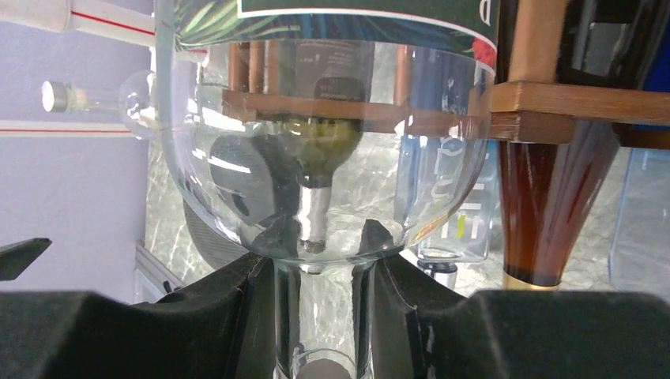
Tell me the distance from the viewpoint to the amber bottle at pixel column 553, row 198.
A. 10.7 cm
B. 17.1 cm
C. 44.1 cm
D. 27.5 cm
B
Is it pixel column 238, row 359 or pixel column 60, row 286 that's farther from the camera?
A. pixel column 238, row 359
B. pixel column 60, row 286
B
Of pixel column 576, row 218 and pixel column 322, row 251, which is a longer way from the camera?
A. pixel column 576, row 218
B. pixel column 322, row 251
A
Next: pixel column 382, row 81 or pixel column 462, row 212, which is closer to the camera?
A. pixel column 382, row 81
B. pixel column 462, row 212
A
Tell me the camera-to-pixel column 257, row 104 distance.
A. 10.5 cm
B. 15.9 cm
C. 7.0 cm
C
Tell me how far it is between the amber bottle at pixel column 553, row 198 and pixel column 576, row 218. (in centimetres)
1.6 cm
